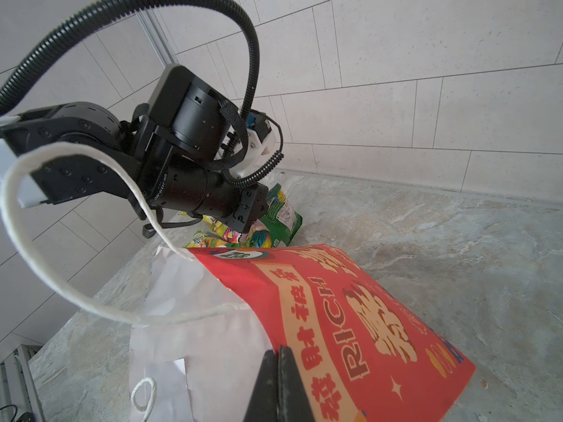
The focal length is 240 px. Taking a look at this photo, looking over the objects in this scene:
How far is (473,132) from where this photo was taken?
0.420 m

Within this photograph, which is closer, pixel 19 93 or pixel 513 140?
pixel 19 93

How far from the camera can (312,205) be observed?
58.3 centimetres

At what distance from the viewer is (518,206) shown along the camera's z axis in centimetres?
41.3

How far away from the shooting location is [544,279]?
329 mm

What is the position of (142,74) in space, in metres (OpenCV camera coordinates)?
(-0.396, -0.362, 0.691)

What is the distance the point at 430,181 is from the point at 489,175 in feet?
0.319

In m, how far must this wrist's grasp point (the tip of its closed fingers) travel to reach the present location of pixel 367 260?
0.378

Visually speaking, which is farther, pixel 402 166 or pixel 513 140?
pixel 402 166

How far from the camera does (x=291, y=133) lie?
65.6 cm

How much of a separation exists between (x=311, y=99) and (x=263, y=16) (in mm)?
177

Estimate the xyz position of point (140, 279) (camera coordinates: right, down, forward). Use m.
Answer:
(-0.368, 0.167, 0.605)

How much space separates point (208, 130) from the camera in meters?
0.218

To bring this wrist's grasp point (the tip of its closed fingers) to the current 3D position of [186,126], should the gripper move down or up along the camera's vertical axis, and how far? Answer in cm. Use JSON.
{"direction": "up", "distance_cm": 12.4}

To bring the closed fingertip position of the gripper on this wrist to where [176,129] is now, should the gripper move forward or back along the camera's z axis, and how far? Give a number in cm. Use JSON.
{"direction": "forward", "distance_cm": 12.0}

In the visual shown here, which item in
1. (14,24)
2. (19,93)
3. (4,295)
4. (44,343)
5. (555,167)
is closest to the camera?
(19,93)

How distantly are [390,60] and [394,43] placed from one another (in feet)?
0.077

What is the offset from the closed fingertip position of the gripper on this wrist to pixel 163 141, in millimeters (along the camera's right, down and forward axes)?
(-106, -113, 123)

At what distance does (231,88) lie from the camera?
2.222ft

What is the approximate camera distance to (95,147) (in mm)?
194

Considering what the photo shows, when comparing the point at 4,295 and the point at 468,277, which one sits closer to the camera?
the point at 468,277

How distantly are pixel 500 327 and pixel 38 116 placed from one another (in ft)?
1.766

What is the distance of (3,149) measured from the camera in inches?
6.78

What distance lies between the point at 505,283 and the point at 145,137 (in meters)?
0.489

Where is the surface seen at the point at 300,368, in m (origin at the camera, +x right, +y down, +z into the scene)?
(0.007, 0.056, 0.088)

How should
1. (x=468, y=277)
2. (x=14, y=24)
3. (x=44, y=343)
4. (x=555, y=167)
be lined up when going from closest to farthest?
(x=468, y=277), (x=555, y=167), (x=14, y=24), (x=44, y=343)

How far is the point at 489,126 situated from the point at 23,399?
1017 mm
